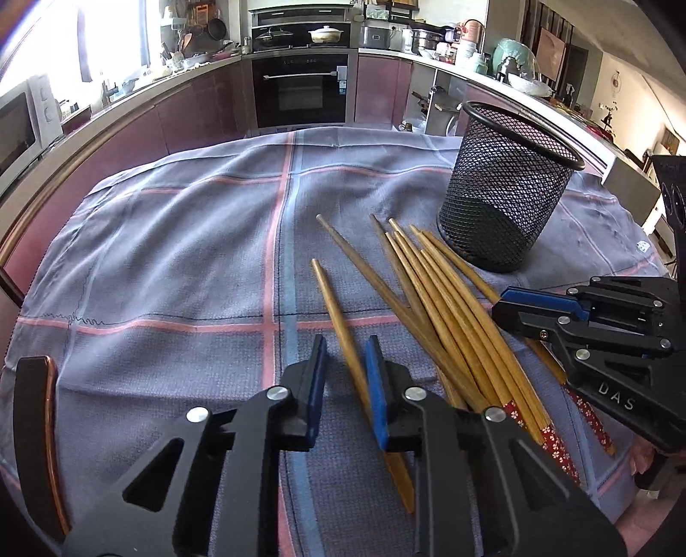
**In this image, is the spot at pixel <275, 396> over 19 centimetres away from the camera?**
no

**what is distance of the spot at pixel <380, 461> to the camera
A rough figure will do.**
9 centimetres

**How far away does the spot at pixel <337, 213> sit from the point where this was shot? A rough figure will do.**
19 centimetres

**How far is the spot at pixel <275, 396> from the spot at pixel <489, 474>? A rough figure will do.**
7 centimetres

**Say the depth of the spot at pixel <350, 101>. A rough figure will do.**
186 centimetres

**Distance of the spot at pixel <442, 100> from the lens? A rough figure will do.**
126 centimetres

